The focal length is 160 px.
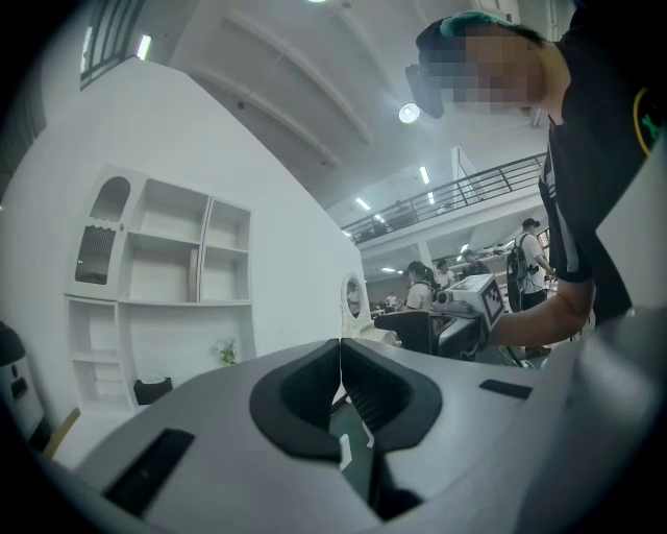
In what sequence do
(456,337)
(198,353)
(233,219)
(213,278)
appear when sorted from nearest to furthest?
(456,337), (198,353), (213,278), (233,219)

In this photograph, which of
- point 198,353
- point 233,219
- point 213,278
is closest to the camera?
point 198,353

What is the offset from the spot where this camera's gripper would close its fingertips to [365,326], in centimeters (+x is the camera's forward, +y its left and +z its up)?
(198.7, -40.8, -81.7)

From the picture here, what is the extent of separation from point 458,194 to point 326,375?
5167 mm

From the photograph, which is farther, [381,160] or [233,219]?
[381,160]

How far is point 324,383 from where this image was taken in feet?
0.27

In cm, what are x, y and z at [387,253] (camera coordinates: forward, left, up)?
(453.9, -153.5, 32.8)

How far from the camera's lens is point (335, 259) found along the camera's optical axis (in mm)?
2194

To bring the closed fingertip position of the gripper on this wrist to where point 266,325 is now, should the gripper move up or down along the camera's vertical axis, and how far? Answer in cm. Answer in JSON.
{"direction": "down", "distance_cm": 40.8}

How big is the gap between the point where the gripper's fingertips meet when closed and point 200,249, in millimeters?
925

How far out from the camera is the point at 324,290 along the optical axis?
180.2 cm

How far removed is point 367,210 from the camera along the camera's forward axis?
16.952 feet

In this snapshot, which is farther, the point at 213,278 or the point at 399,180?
the point at 399,180

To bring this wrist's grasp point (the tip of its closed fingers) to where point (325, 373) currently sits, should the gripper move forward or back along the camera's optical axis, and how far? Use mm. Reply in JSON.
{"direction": "back", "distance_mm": 25}

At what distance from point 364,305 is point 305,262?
1325 mm

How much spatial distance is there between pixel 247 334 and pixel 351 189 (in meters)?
5.07

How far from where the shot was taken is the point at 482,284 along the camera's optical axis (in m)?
0.18

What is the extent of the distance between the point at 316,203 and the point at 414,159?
3906 mm

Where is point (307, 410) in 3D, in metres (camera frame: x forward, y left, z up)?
(0.067, 0.015, -0.080)

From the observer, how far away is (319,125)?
369.5 cm

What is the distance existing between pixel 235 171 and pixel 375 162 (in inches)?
174.61

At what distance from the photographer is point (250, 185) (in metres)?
1.28

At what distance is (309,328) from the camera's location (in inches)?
56.53

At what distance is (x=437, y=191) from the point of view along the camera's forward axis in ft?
13.18

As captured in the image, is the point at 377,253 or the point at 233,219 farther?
the point at 377,253

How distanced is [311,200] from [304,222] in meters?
0.46

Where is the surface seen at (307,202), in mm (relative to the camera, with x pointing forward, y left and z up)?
(2005, 369, 833)
